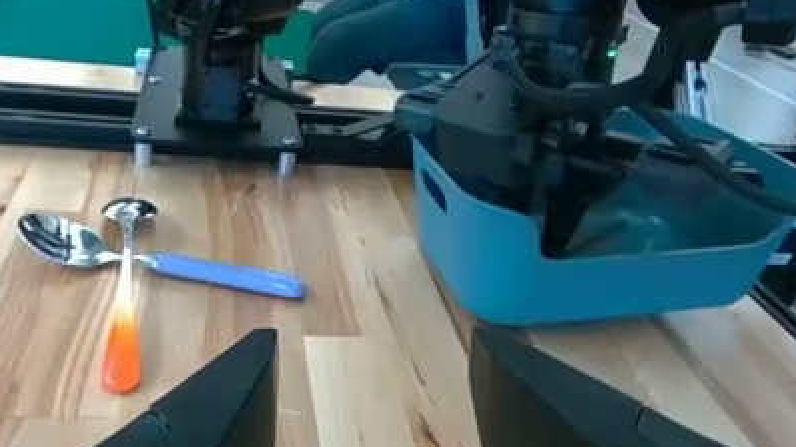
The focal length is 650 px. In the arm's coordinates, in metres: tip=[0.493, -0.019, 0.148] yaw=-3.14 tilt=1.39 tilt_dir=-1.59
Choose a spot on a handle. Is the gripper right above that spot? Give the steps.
Handle: pixel (279, 283)
Spot straight below the gripper: below the image
Gap right in the image ≈ -0.019 m
Gap up in the image ≈ 0.225 m
Image right, in the arm's axes = (cos(yaw), sin(yaw)) = (cos(-3.14), sin(-3.14)) = (-1.000, -0.002)
Image up, in the arm's axes = (-sin(yaw), cos(yaw)) = (0.002, -1.000)
Move = gap right · image right + gap up · image up = -0.019 · (-1.000, -0.002) + 0.225 · (0.002, -1.000) = (0.019, -0.225) m
Target = tip + move = (0.493, -0.019) + (0.019, -0.225) = (0.512, -0.244) m
Length of the move = √(0.019² + (-0.225)²) = 0.226 m
Lined up (within 0.02 m)? 0.226 ≥ 0.02, so no
